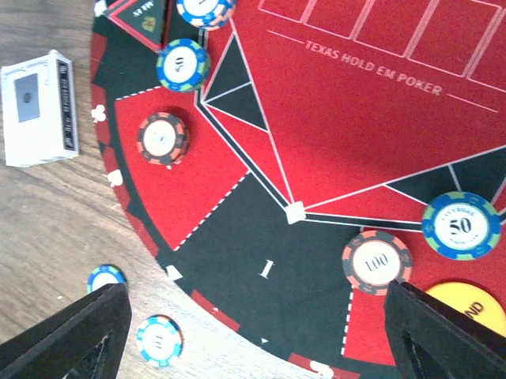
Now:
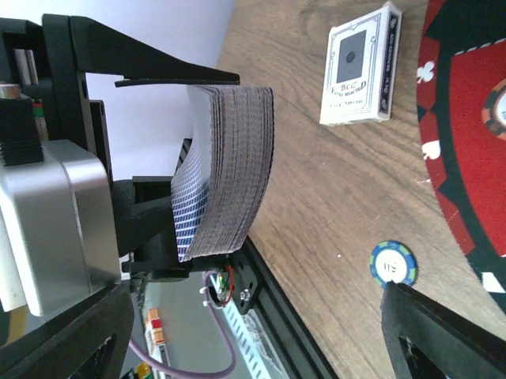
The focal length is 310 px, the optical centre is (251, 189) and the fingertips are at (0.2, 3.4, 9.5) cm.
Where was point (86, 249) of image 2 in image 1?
out of view
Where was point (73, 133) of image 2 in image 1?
out of view
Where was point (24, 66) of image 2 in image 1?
out of view
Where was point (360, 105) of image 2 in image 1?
[46, 144]
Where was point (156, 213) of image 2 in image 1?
out of view
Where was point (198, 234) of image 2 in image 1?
out of view
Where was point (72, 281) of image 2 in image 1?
out of view
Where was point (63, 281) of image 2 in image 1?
out of view
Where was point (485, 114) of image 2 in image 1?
[139, 146]
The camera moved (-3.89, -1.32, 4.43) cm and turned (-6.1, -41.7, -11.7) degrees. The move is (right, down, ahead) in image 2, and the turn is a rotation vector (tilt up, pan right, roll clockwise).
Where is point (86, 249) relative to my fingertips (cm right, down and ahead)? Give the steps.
Same point in image 1: out of view, so can't triangulate
Depth by eye ~ 8.3 cm
Right of the camera = (x - centre x) * depth / focal length = (86 - 251) * 8.3 / 310 = -4.4 cm
Down from the camera = (y - centre y) * depth / focal length = (249 - 189) * 8.3 / 310 = 1.6 cm
From the fingertips = (right, down, depth) - fingertips = (-4.4, 1.6, 8.3) - (0.2, 3.4, 9.5) = (-4.6, -1.8, -1.2) cm
Is that point where the fingertips would close? no
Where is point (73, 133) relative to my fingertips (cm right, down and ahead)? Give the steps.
Same point in image 1: out of view, so can't triangulate
Depth by eye ~ 12.3 cm
Right of the camera = (x - centre x) * depth / focal length = (73 - 251) * 12.3 / 310 = -7.1 cm
Down from the camera = (y - centre y) * depth / focal length = (133 - 189) * 12.3 / 310 = -2.2 cm
From the fingertips = (right, down, depth) - fingertips = (-7.1, -2.2, 12.3) - (0.2, 3.4, 9.5) = (-7.3, -5.6, 2.8) cm
Is that point where the fingertips would close? no
